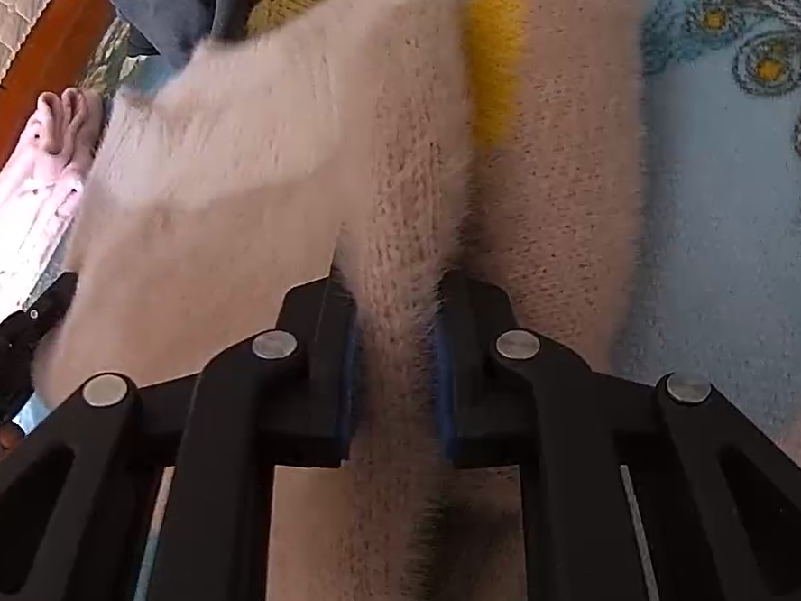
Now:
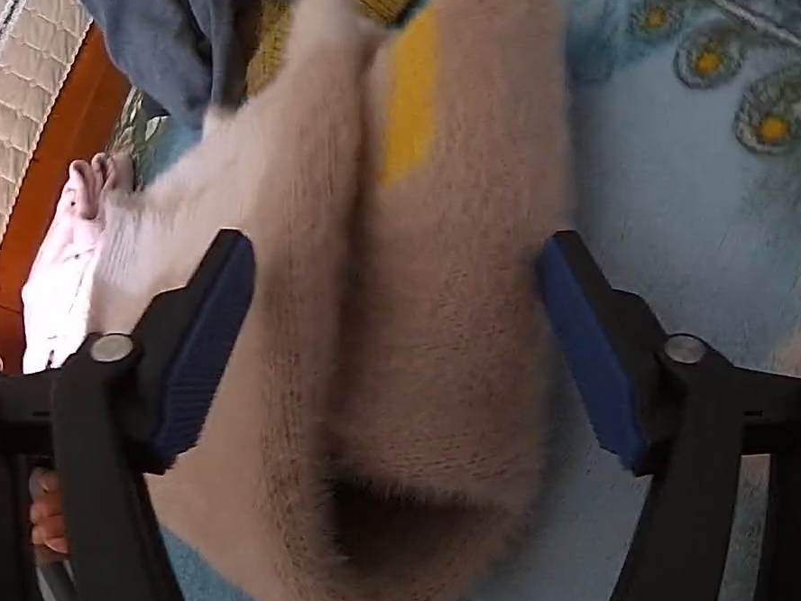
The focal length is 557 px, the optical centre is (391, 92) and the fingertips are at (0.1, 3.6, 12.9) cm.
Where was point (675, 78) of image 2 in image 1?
[733, 82]
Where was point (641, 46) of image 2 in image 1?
[698, 45]
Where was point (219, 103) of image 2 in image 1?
[221, 42]
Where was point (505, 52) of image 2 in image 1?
[598, 32]
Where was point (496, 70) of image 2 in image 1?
[590, 50]
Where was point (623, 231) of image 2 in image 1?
[672, 230]
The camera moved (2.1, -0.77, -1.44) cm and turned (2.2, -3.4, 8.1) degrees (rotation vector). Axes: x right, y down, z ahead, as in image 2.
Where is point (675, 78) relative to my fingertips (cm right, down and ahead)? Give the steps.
Match in image 1: (733, 82)
Lens distortion: too large to triangulate
Depth ≈ 13.7 cm
Right of the camera ≈ 7.7 cm
Down from the camera ≈ -0.4 cm
From the fingertips = (right, down, depth) − fingertips = (7.7, -0.4, 13.7) − (0.1, 3.6, 12.9) = (7.6, -4.0, 0.8) cm
Would closing now pinch that exact spot? no
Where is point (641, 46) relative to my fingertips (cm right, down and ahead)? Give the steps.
Match in image 1: (698, 45)
Lens distortion: too large to triangulate
Depth ≈ 15.2 cm
Right of the camera ≈ 7.4 cm
Down from the camera ≈ -1.4 cm
From the fingertips = (right, down, depth) − fingertips = (7.4, -1.4, 15.2) − (0.1, 3.6, 12.9) = (7.3, -5.0, 2.3) cm
Would closing now pinch that exact spot? no
